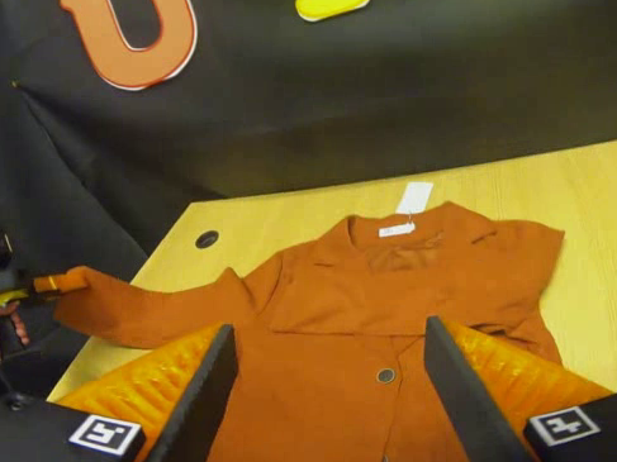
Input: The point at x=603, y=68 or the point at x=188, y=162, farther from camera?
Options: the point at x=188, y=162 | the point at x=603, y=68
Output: the point at x=188, y=162
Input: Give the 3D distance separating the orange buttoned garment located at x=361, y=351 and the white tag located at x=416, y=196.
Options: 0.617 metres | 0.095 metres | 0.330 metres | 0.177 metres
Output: 0.330 metres
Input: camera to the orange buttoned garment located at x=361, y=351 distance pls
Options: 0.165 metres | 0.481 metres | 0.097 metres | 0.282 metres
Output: 0.481 metres
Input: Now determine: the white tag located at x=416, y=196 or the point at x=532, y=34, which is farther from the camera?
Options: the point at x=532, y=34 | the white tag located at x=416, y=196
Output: the white tag located at x=416, y=196
